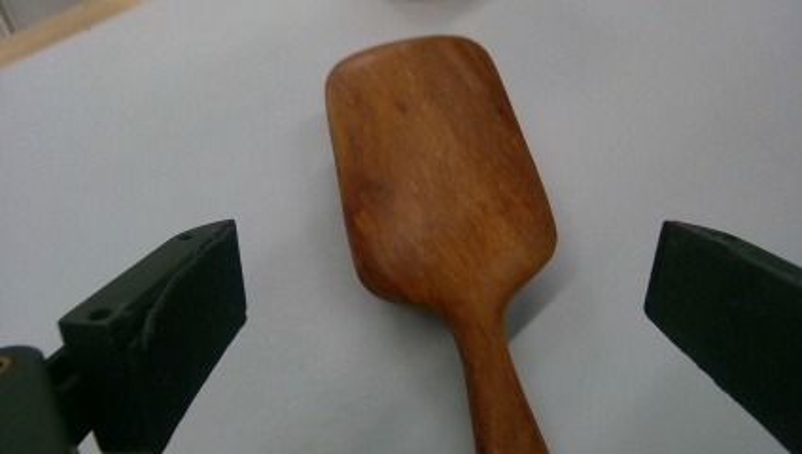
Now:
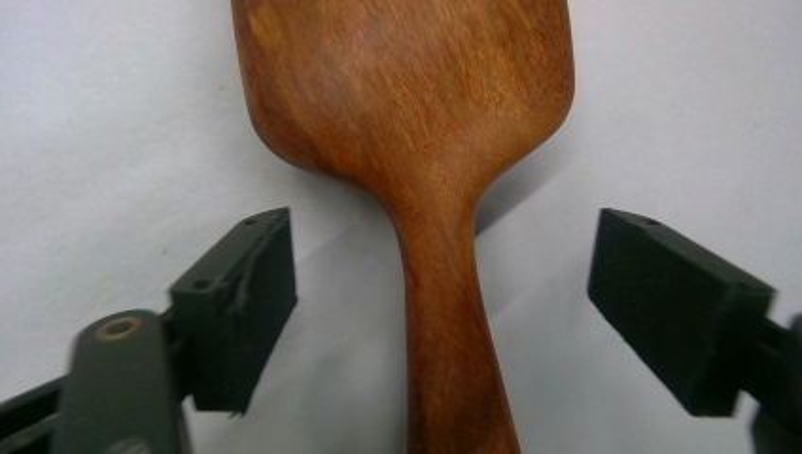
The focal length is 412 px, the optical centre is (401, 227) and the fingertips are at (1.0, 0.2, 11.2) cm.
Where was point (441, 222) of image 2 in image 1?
[481, 326]
